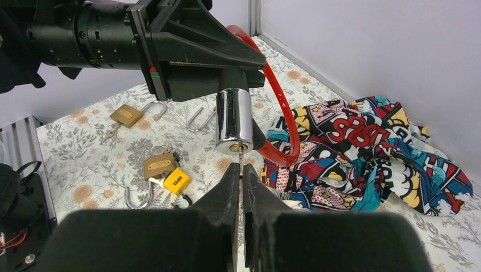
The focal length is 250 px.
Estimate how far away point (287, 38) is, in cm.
77.5
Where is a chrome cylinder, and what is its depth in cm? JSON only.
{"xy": [234, 136], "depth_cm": 14.9}
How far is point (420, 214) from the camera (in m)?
0.461
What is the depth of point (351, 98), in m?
0.655
